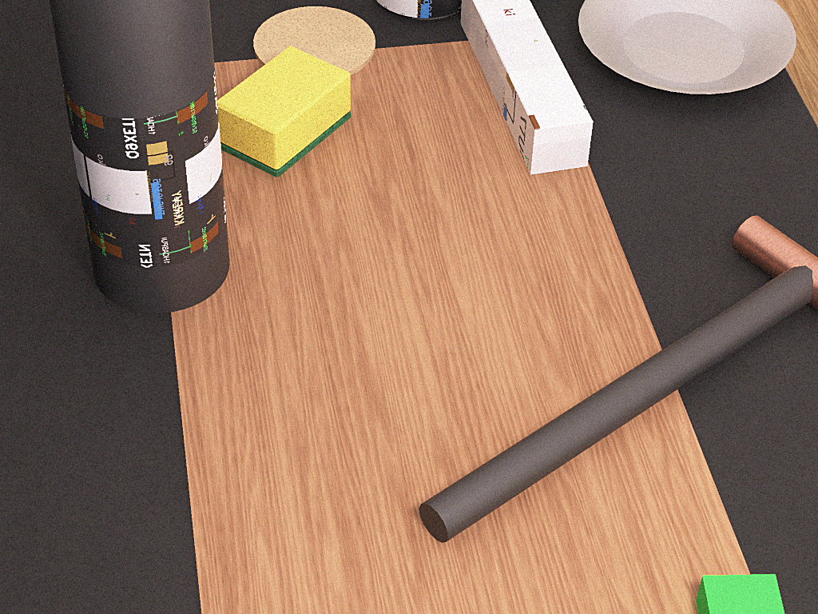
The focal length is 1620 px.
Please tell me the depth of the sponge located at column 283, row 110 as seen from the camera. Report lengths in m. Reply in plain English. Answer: The picture puts the sponge located at column 283, row 110 at a depth of 1.104 m.
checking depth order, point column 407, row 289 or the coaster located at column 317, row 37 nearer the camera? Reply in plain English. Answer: Of point column 407, row 289 and the coaster located at column 317, row 37, the camera is closer to point column 407, row 289.
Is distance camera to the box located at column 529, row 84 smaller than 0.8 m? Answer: No
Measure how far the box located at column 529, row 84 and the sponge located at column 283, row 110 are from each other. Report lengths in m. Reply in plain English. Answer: From the box located at column 529, row 84 to the sponge located at column 283, row 110 it is 0.172 m.
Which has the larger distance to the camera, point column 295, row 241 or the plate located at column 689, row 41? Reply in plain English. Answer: Between point column 295, row 241 and the plate located at column 689, row 41, the object deeper in the scene is the plate located at column 689, row 41.
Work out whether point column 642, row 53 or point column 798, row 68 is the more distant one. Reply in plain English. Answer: Checking point column 642, row 53 against point column 798, row 68, the farther from the camera turns out to be point column 798, row 68.
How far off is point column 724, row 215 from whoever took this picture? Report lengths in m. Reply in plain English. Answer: Point column 724, row 215 sits 1.100 m from the camera.
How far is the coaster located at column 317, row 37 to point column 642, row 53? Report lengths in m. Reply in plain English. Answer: The coaster located at column 317, row 37 and point column 642, row 53 are 0.246 m apart.
